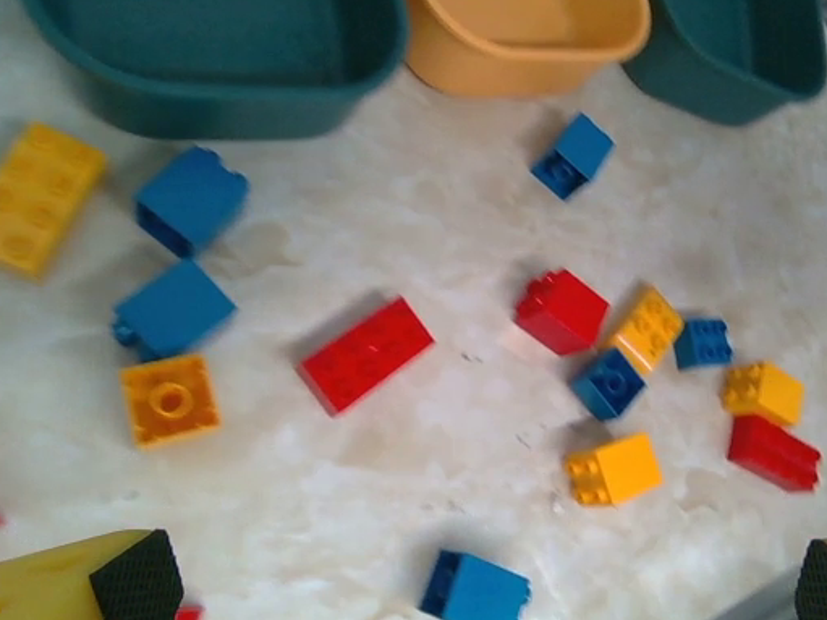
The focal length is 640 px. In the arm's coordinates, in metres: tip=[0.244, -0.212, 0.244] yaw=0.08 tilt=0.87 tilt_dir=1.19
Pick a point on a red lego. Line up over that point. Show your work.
Red lego: pixel (352, 365)
Spot straight below the gripper: (251, 541)
Gap right in the picture ≈ 0.036 m
Gap up in the picture ≈ 0.083 m
Picture right, in the arm's axes = (cos(yaw), sin(yaw)) = (cos(0.08), sin(0.08)) = (0.997, 0.080)
Picture up, in the arm's axes = (-sin(yaw), cos(yaw)) = (-0.080, 0.997)
Move = gap right × picture right + gap up × picture up = 0.036 × (0.997, 0.080) + 0.083 × (-0.080, 0.997) = (0.029, 0.086) m
New position = tip + move = (0.244, -0.212) + (0.029, 0.086) = (0.273, -0.126) m
Length of the move = √(0.029² + 0.086²) = 0.091 m
Already lined up (within 0.02 m)? 0.091 ≥ 0.02, so no
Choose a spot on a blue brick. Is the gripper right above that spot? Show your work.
Blue brick: pixel (473, 594)
Spot straight below the gripper: (251, 541)
Gap right in the picture ≈ 0.097 m
Gap up in the picture ≈ -0.023 m
Picture right, in the arm's axes = (cos(yaw), sin(yaw)) = (cos(0.08), sin(0.08)) = (0.997, 0.080)
Picture up, in the arm's axes = (-sin(yaw), cos(yaw)) = (-0.080, 0.997)
Move = gap right × picture right + gap up × picture up = 0.097 × (0.997, 0.080) + (-0.023) × (-0.080, 0.997) = (0.099, -0.015) m
New position = tip + move = (0.244, -0.212) + (0.099, -0.015) = (0.343, -0.227) m
Length of the move = √(0.099² + (-0.015)²) = 0.100 m
Lined up (within 0.02 m)? 0.100 ≥ 0.02, so no
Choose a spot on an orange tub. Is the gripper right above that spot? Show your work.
Orange tub: pixel (513, 16)
Spot straight below the gripper: (251, 541)
Gap right in the picture ≈ 0.133 m
Gap up in the picture ≈ 0.343 m
Picture right, in the arm's axes = (cos(yaw), sin(yaw)) = (cos(0.08), sin(0.08)) = (0.997, 0.080)
Picture up, in the arm's axes = (-sin(yaw), cos(yaw)) = (-0.080, 0.997)
Move = gap right × picture right + gap up × picture up = 0.133 × (0.997, 0.080) + 0.343 × (-0.080, 0.997) = (0.105, 0.353) m
New position = tip + move = (0.244, -0.212) + (0.105, 0.353) = (0.349, 0.141) m
Length of the move = √(0.105² + 0.353²) = 0.368 m
Lined up (within 0.02 m)? 0.368 ≥ 0.02, so no
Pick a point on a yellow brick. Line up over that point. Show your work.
Yellow brick: pixel (34, 195)
Spot straight below the gripper: (251, 541)
Gap right in the picture ≈ -0.107 m
Gap up in the picture ≈ 0.141 m
Picture right, in the arm's axes = (cos(yaw), sin(yaw)) = (cos(0.08), sin(0.08)) = (0.997, 0.080)
Picture up, in the arm's axes = (-sin(yaw), cos(yaw)) = (-0.080, 0.997)
Move = gap right × picture right + gap up × picture up = -0.107 × (0.997, 0.080) + 0.141 × (-0.080, 0.997) = (-0.118, 0.132) m
New position = tip + move = (0.244, -0.212) + (-0.118, 0.132) = (0.126, -0.080) m
Length of the move = √((-0.118)² + 0.132²) = 0.177 m
Already lined up (within 0.02 m)? 0.177 ≥ 0.02, so no
